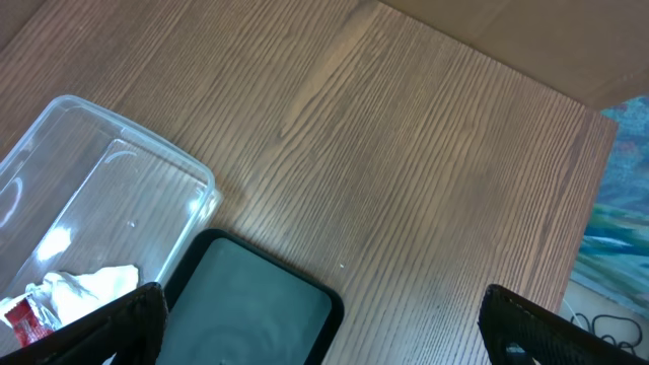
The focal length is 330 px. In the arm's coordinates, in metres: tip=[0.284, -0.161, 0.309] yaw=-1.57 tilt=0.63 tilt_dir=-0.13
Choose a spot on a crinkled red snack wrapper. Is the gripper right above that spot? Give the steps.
Crinkled red snack wrapper: pixel (27, 318)
Where the gripper would land: (298, 258)
Offset right in the picture ≈ -0.298 m
Offset up in the picture ≈ -0.066 m
Picture right, in the arm's axes = (cos(yaw), sin(yaw)) = (cos(-1.57), sin(-1.57)) = (0.001, -1.000)
Picture up, in the arm's axes = (-sin(yaw), cos(yaw)) = (1.000, 0.001)
Move = offset right × picture right + offset up × picture up = -0.298 × (0.001, -1.000) + (-0.066) × (1.000, 0.001) = (-0.066, 0.298) m
New position = tip + move = (0.284, -0.161) + (-0.066, 0.298) = (0.218, 0.137) m
Distance to move = √((-0.066)² + 0.298²) = 0.305 m
Lined up (within 0.02 m)? 0.305 ≥ 0.02, so no
